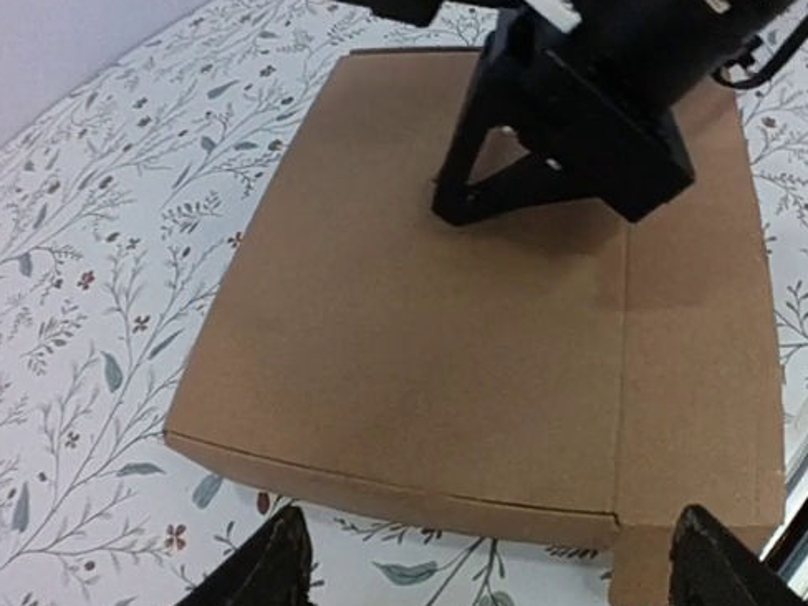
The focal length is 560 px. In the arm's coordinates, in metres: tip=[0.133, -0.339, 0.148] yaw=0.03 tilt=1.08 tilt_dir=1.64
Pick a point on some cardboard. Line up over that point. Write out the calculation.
Cardboard: at (552, 375)
Spot straight below the gripper: (517, 585)
Offset right in the picture ~ 0.015 m
Offset up in the picture ~ 0.072 m
Picture right, in the arm's axes = (cos(yaw), sin(yaw)) = (cos(0.03), sin(0.03)) = (1.000, 0.030)
Picture up, in the arm's axes = (-sin(yaw), cos(yaw)) = (-0.030, 1.000)
Move = offset right * picture right + offset up * picture up = 0.015 * (1.000, 0.030) + 0.072 * (-0.030, 1.000) = (0.013, 0.072) m
Goal = tip + move = (0.133, -0.339) + (0.013, 0.072) = (0.146, -0.267) m
Distance to move = sqrt(0.013**2 + 0.072**2) = 0.073 m
Lined up before moving (within 0.02 m)? 0.073 >= 0.02, so no
